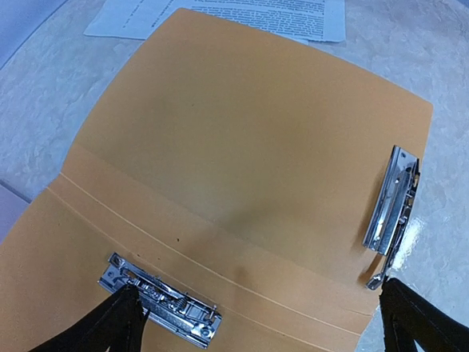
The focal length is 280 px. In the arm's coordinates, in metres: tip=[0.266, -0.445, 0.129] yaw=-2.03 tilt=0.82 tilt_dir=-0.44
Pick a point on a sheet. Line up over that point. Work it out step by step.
Sheet: at (296, 4)
Where the gripper would land: (262, 280)
Gap right in the picture ~ 0.048 m
Gap up in the picture ~ 0.300 m
Picture right, in the arm's axes = (cos(yaw), sin(yaw)) = (cos(-2.03), sin(-2.03)) = (-0.443, -0.896)
Picture up, in the arm's axes = (-sin(yaw), cos(yaw)) = (0.896, -0.443)
Move = gap right * picture right + gap up * picture up = 0.048 * (-0.443, -0.896) + 0.300 * (0.896, -0.443) = (0.248, -0.176) m
Goal = tip + move = (0.266, -0.445) + (0.248, -0.176) = (0.514, -0.621) m
Length of the move = sqrt(0.248**2 + (-0.176)**2) = 0.304 m
Lined up already (within 0.02 m)? 0.304 >= 0.02, so no
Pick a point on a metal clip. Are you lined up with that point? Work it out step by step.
Metal clip: at (190, 319)
Where the gripper would land: (262, 280)
Gap right in the picture ~ -0.055 m
Gap up in the picture ~ -0.031 m
Picture right, in the arm's axes = (cos(yaw), sin(yaw)) = (cos(-2.03), sin(-2.03)) = (-0.443, -0.896)
Picture up, in the arm's axes = (-sin(yaw), cos(yaw)) = (0.896, -0.443)
Move = gap right * picture right + gap up * picture up = -0.055 * (-0.443, -0.896) + (-0.031) * (0.896, -0.443) = (-0.003, 0.063) m
Goal = tip + move = (0.266, -0.445) + (-0.003, 0.063) = (0.263, -0.382) m
Length of the move = sqrt((-0.003)**2 + 0.063**2) = 0.063 m
Lined up (within 0.02 m)? 0.063 >= 0.02, so no
